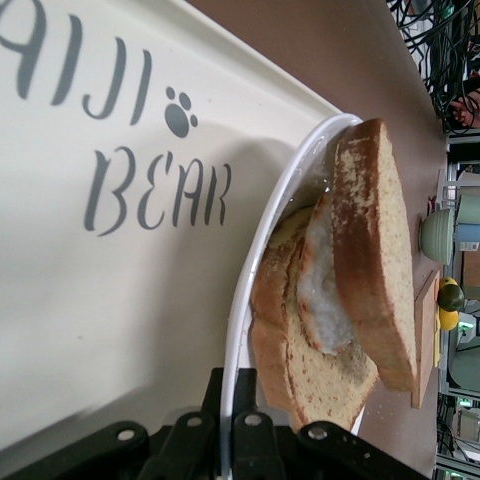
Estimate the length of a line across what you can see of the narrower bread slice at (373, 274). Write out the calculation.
Real span ≈ 12.1 cm
Endpoints: (365, 122), (379, 372)
Span in pixels = sqrt((379 - 365)^2 + (372 - 122)^2) = 250 px
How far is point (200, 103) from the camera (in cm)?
17.1
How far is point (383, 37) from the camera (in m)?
0.465
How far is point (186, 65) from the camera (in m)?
0.161
